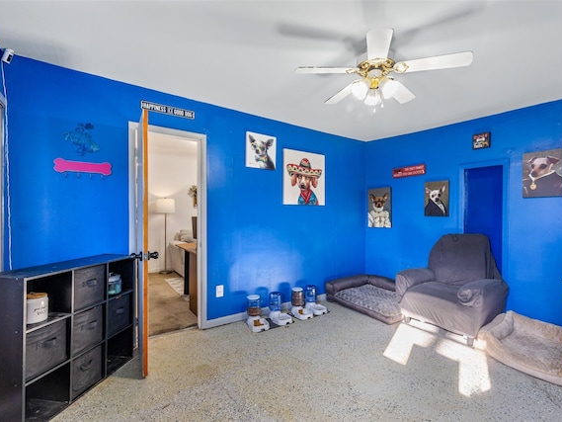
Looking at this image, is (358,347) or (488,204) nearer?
(358,347)

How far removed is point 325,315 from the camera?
11.1ft

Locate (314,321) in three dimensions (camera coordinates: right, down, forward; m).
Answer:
(0.40, 1.30, 3.20)

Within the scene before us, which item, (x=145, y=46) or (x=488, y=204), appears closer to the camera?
(x=145, y=46)

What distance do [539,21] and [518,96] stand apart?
1.29m

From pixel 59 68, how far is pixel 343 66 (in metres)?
2.30

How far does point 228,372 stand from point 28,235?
188cm

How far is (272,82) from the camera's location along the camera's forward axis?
2468 millimetres

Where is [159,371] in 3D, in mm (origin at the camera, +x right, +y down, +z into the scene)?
(-968, 1279, 2226)

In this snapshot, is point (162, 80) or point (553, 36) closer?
point (553, 36)

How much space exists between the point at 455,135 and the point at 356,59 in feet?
7.02

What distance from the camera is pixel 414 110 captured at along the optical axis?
3062 mm

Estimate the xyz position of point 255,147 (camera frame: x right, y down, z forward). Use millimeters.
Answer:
(-306, -767, 3336)

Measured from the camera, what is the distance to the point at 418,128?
375 cm

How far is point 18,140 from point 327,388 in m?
2.96

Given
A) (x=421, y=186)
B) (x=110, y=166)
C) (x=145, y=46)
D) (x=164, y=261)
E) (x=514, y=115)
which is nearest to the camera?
(x=145, y=46)

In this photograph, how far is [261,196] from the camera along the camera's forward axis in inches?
135

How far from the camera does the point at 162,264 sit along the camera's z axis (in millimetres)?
5924

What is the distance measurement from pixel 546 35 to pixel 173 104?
9.81ft

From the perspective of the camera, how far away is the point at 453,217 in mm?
3444

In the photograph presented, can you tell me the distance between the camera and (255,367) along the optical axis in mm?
2264

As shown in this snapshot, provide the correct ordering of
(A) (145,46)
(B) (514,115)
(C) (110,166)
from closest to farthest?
(A) (145,46), (C) (110,166), (B) (514,115)

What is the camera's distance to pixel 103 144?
2.46 m
